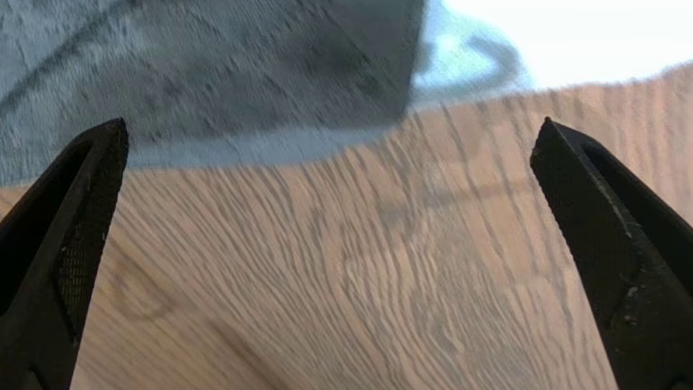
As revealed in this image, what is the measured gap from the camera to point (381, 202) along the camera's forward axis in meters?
0.253

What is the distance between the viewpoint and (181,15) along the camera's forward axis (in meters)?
0.172

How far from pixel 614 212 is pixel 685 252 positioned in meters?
0.012

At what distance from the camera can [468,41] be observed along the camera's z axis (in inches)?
7.56

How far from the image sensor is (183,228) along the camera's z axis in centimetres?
25.0

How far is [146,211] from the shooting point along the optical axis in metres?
0.241

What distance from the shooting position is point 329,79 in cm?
19.1

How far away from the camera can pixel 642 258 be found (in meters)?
0.092

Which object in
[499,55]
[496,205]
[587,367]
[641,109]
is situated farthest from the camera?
[587,367]

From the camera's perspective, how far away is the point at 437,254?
28.2cm

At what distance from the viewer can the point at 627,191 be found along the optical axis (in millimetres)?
105

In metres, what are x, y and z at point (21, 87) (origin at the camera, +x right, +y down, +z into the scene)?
(-0.114, -0.037, 0.186)

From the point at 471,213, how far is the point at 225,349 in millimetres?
157

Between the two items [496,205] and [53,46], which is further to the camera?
[496,205]

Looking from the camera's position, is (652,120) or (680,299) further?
(652,120)

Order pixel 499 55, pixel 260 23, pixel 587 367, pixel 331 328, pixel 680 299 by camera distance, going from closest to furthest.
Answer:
pixel 680 299, pixel 260 23, pixel 499 55, pixel 331 328, pixel 587 367

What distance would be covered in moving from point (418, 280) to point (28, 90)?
0.198 metres

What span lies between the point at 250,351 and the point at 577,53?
22.6cm

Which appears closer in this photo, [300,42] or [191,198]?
[300,42]

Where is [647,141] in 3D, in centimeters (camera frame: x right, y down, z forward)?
(12.2, -2.3, 24.6)

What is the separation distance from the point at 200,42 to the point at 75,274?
0.360ft

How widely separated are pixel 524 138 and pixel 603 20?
2.23 inches

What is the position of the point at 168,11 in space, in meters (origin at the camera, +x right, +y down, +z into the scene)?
(-0.057, -0.058, 0.171)
